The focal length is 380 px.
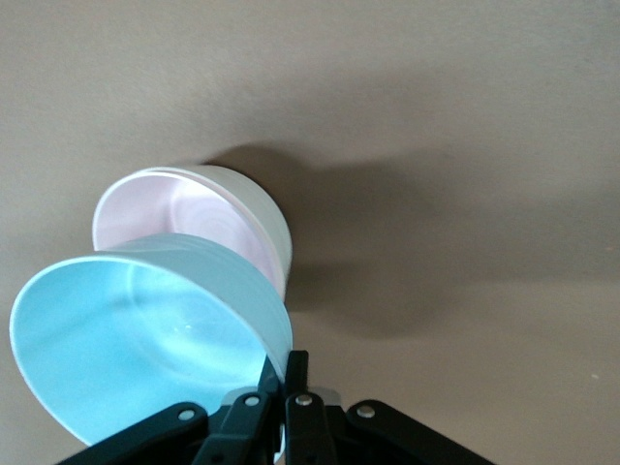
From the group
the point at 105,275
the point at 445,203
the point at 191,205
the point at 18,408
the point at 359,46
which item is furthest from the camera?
the point at 18,408

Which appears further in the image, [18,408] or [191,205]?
[18,408]

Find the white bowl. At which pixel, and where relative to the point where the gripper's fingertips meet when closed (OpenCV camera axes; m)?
[267, 229], offset (-0.013, -0.062, 0.036)

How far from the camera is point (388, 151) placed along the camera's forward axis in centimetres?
21.2

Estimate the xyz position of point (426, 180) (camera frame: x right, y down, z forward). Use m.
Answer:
(0.065, -0.030, 0.212)

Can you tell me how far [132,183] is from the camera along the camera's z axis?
22.7 cm

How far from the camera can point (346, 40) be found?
19.3cm

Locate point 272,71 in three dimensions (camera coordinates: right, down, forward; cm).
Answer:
(-2.2, -9.1, 21.0)

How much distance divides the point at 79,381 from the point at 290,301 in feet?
0.474

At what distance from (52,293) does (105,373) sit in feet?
0.163

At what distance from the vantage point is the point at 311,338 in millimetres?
292

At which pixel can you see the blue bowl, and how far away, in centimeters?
(144, 343), 19.1 centimeters

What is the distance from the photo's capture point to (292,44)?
0.201m

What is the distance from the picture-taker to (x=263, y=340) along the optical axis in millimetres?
134

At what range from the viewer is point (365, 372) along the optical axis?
29.2 centimetres

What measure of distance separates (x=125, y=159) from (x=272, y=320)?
188mm

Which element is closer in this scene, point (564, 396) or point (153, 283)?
point (153, 283)

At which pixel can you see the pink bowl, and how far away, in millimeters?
(184, 217), 247 millimeters

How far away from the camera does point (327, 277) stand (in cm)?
26.2

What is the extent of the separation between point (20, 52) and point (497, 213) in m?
0.325
